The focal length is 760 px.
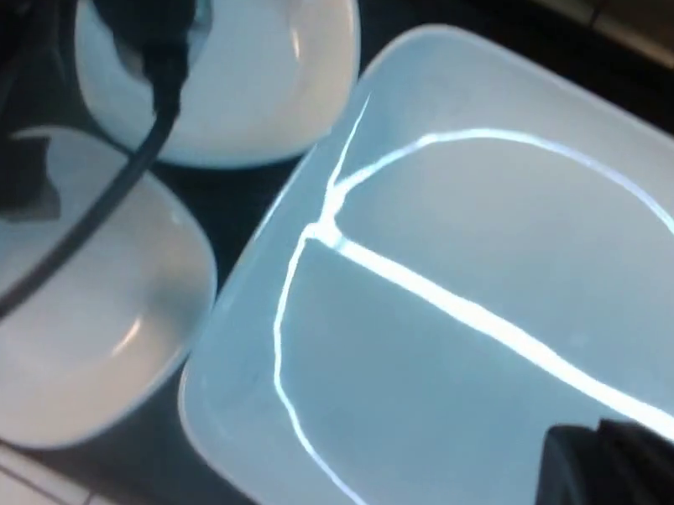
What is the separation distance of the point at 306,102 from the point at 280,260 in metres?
0.08

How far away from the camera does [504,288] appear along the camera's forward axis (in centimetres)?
35.3

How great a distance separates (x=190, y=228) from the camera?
0.33 meters

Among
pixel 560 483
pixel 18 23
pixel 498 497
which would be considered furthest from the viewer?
pixel 498 497

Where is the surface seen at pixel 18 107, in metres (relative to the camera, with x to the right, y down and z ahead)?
(-0.150, -0.068, 0.360)

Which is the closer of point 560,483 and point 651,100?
point 560,483

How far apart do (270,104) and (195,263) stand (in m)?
0.09

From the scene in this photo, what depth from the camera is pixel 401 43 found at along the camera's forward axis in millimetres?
353

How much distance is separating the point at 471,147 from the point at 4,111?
0.22 meters

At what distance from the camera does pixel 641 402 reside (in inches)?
13.53

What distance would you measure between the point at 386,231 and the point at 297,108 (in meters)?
0.07

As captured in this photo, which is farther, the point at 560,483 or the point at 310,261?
the point at 310,261

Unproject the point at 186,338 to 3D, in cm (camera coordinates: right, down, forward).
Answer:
(-6.3, 3.6, 31.8)

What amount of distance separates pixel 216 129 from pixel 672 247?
22.0cm

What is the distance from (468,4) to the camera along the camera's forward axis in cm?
38.7

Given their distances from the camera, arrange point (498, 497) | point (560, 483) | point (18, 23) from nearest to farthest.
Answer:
point (560, 483), point (18, 23), point (498, 497)

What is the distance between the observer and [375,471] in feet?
1.08

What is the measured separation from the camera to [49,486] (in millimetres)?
325

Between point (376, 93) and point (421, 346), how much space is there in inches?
4.69

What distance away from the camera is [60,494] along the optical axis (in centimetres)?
32.5

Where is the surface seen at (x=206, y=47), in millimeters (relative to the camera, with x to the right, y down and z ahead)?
(-63, -100, 374)

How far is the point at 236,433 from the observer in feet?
1.05

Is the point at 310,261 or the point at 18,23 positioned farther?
the point at 310,261
